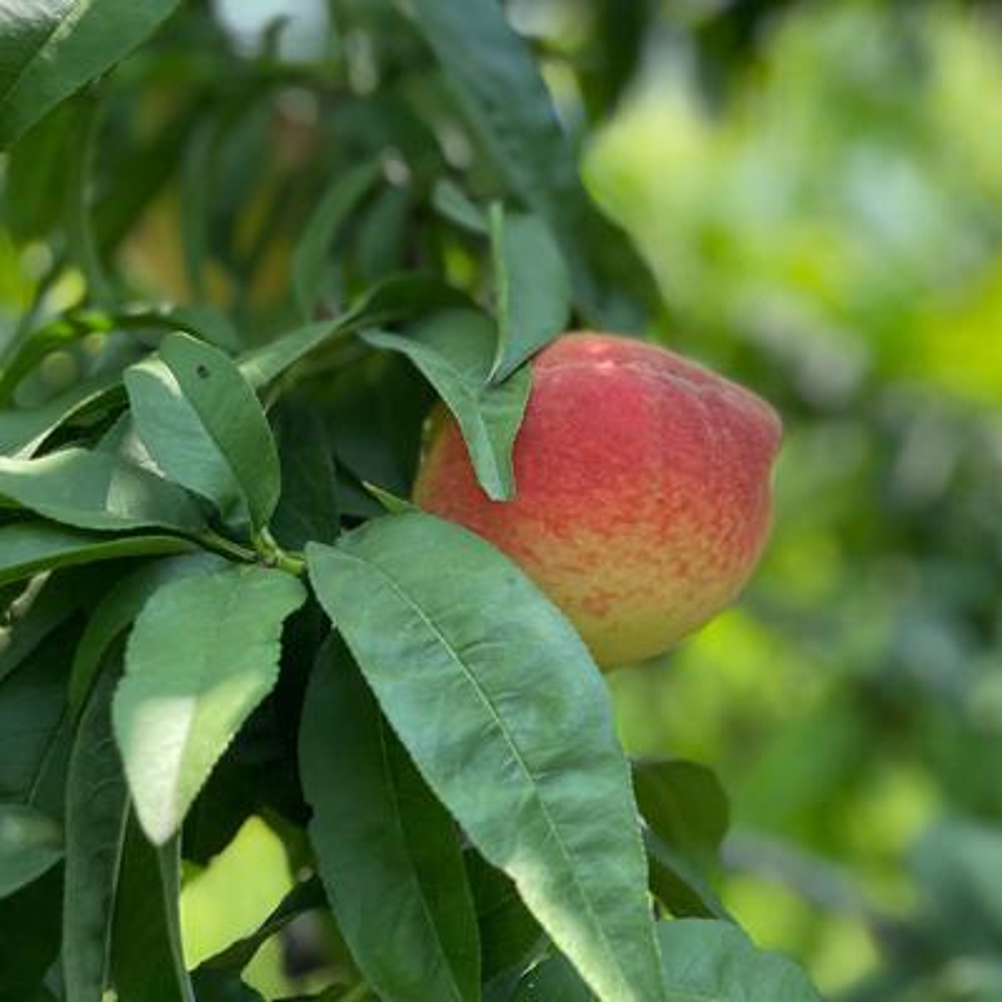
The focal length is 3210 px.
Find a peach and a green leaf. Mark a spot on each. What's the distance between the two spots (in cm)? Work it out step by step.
Peach: pixel (622, 492), depth ≈ 62.9 cm
Green leaf: pixel (196, 682), depth ≈ 53.0 cm
Gap in the image plane ≈ 7.4 cm
Depth gap = 62.9 - 53.0 = 9.9 cm
Distance = √(gap in the image plane² + depth gap²) = √(7.4² + 9.9²) = 12.4 cm
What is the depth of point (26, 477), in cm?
57.6
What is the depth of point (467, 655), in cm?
55.2
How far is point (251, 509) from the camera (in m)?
0.586
